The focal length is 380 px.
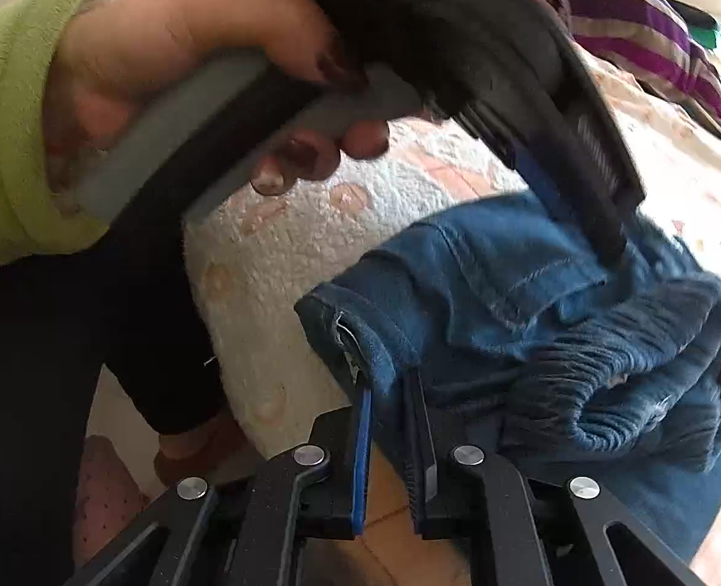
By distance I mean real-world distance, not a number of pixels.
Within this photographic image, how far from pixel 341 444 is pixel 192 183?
0.289 feet

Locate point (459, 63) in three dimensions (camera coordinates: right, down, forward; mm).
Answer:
(21, -51, 70)

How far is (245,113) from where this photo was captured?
9.5cm

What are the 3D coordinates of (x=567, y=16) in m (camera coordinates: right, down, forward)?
(0.396, -0.546, 0.502)

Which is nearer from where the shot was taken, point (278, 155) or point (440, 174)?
point (278, 155)

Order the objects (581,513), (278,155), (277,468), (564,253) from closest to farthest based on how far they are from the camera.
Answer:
(581,513), (277,468), (278,155), (564,253)

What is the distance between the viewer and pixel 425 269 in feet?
0.466

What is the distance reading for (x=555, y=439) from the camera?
106 mm

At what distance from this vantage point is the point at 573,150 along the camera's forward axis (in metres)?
0.077

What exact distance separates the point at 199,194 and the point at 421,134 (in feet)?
0.696

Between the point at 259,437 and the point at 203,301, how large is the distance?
0.099 m

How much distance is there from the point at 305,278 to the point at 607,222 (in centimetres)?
13.7

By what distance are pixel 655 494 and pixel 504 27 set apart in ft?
0.554

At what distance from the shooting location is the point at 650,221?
0.174 m

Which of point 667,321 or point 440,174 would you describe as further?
point 440,174

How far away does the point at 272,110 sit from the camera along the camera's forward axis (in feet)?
0.318

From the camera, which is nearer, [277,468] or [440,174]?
[277,468]

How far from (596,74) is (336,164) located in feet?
1.988

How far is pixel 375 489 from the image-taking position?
0.133 meters

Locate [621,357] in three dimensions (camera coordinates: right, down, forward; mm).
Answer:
(93, 23, 109)

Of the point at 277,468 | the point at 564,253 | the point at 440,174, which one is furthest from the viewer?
the point at 440,174

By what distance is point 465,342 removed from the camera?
13.5 cm

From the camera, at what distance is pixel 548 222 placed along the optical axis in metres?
0.157
